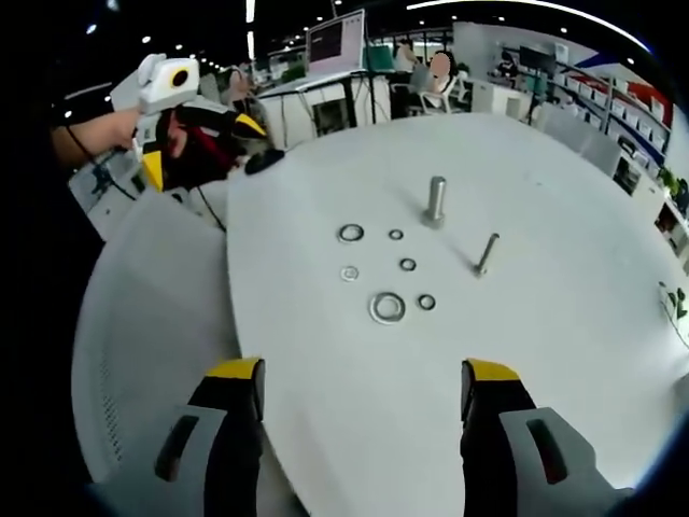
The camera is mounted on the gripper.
In camera coordinates, point (289, 103) has a depth of 1.669 m.
The scene depth at point (421, 423) is 0.147 m.
From where the picture was taken, point (416, 136) is about 0.512 m away.
Between point (473, 207) and point (407, 363), the greater distance from the camera belongs to point (473, 207).
The depth of point (348, 301) is 0.233 m.
Point (294, 449) lies at roughly 0.141 m from the camera.
Straight-line distance, point (416, 136) to point (289, 103): 1.788 m.
